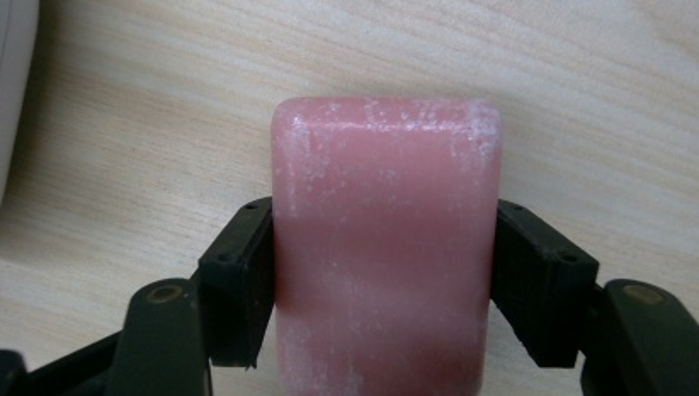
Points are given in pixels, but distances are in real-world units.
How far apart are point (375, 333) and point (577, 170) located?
0.246 ft

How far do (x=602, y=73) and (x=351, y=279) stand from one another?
0.089 m

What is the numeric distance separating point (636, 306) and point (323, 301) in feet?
0.187

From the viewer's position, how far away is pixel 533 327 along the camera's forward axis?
0.073 metres

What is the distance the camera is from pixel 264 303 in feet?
0.259

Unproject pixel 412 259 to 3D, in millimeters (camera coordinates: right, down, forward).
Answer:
(13, 13, 77)

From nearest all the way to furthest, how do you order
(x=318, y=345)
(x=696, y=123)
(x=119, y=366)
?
1. (x=119, y=366)
2. (x=318, y=345)
3. (x=696, y=123)

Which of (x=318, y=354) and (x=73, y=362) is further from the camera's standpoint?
(x=318, y=354)

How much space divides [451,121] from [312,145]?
0.091 ft

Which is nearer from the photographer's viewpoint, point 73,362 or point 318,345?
point 73,362

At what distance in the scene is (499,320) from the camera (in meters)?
0.113

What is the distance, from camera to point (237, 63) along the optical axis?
0.108 metres

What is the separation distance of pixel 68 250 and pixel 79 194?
2.0 centimetres

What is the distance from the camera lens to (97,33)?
10.9 centimetres

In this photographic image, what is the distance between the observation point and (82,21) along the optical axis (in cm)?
10.9

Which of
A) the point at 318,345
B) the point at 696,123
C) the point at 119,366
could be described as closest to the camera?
the point at 119,366

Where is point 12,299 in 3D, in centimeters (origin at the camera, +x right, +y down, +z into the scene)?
(-11.5, 3.5, 12.5)

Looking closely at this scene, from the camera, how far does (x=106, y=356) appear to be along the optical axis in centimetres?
6.3

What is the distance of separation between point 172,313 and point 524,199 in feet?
0.311

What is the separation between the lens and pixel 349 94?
10.7 cm

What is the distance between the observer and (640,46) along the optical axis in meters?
0.100

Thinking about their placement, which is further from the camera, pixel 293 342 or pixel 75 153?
pixel 75 153

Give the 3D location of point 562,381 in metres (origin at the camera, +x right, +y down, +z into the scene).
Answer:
(0.067, 0.058, 0.115)
